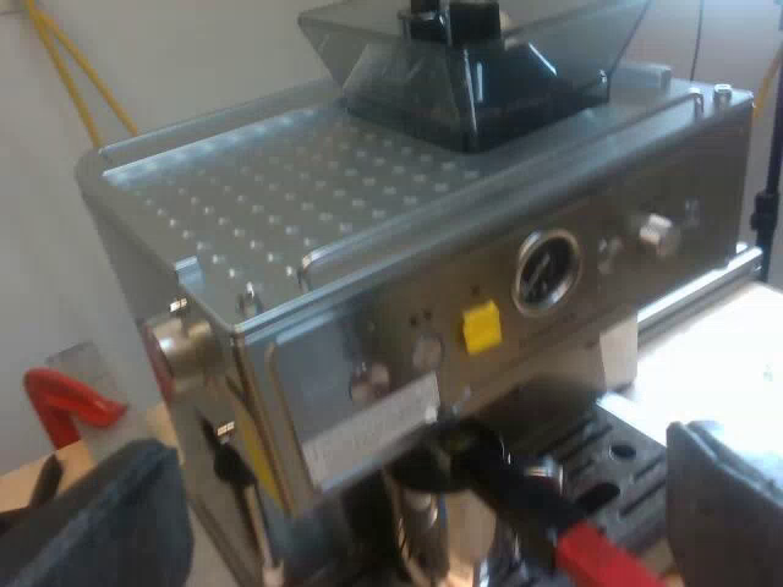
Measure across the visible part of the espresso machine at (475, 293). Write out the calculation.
Physical span ~ 30.3 cm
Edges: (126, 293), (664, 293)
Span in pixels = 664 - 126 = 538 px
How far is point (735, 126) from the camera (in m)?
0.387
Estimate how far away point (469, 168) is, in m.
0.363
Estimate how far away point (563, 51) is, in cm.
37.5
